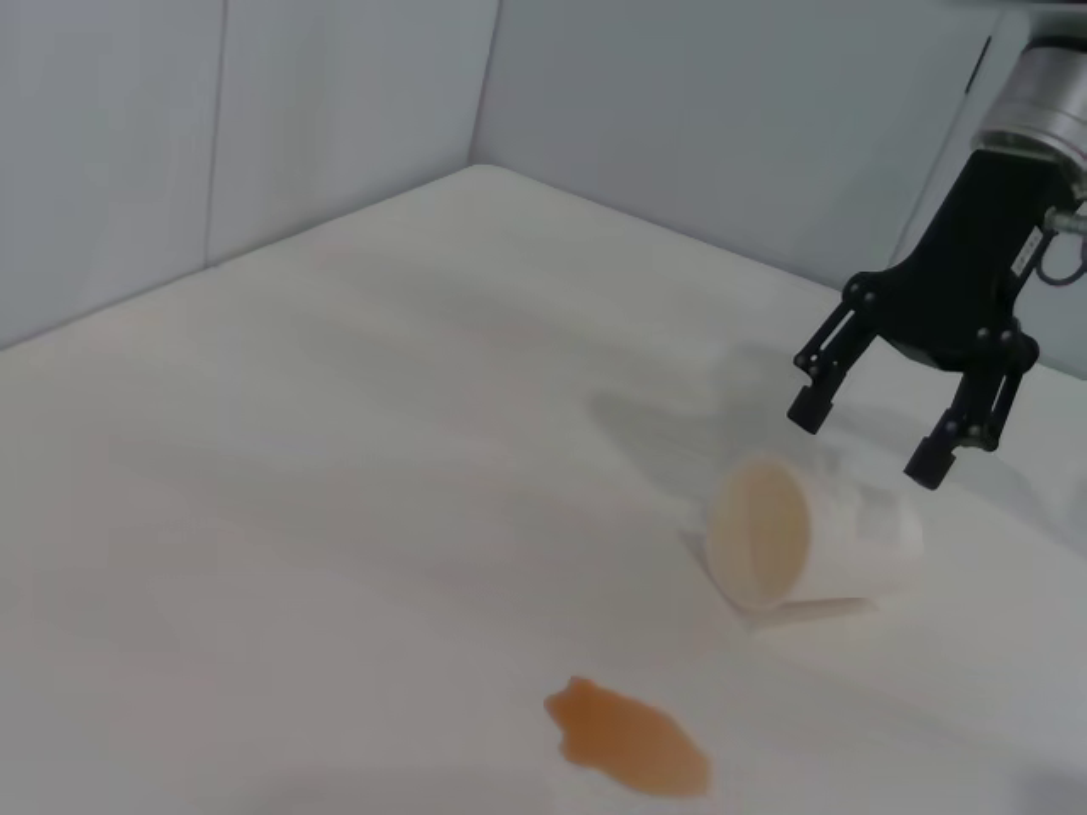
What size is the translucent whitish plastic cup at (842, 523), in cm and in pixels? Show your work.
True size ≈ 10.8 cm
Edges: (707, 538), (918, 516)
Apparent size = √((918 - 707)² + (538 - 516)²) = 212 px
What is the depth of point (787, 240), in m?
0.893
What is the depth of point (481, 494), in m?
0.515
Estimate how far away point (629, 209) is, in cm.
93.5
